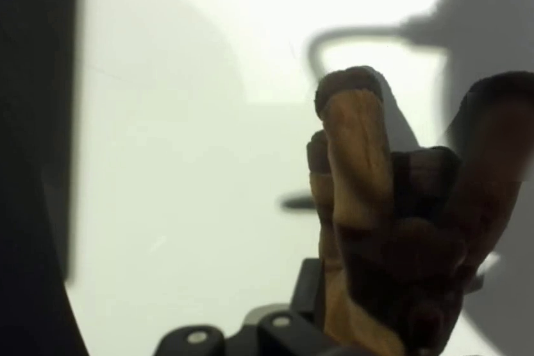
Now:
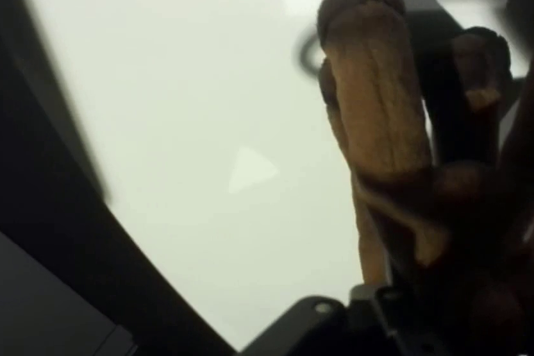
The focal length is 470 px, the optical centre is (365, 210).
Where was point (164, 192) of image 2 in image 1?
[132, 284]
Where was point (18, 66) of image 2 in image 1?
[38, 154]
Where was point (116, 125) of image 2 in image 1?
[111, 221]
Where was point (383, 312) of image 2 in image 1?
on the gripper
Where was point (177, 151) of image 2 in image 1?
[160, 254]
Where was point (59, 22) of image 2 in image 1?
[97, 134]
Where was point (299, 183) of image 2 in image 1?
[263, 302]
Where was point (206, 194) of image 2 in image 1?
[172, 294]
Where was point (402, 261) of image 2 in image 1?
moved
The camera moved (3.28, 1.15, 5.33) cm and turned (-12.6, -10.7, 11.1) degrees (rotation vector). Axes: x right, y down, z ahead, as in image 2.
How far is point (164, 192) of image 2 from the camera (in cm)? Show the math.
Match in image 1: (132, 284)
Lens distortion: small
Corrected for the turn = (132, 284) rotated by (12.6, 10.7, -11.1) degrees = (243, 211)
Disparity in x = 243 − 164 = 79 px
Pixels from centre = 243 − 365 = -122 px
Depth = (focal length × move right − pixels from centre × move ahead) / disparity = (470 × 3.28 − (-122) × 5.33) / 79 = (1541.6 − (-650.26)) / 79 = 2191.86 / 79 = 27.7 cm
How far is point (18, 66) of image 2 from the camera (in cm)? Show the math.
Match in image 1: (38, 154)
Lens distortion: small
Corrected for the turn = (38, 154) rotated by (12.6, 10.7, -11.1) degrees = (132, 110)
Disparity in x = 132 − 18 = 114 px
Pixels from centre = 132 − 365 = -233 px
Depth = (focal length × move right − pixels from centre × move ahead) / disparity = (470 × 3.28 − (-233) × 5.33) / 114 = (1541.6 − (-1241.89)) / 114 = 2783.49 / 114 = 24.4 cm
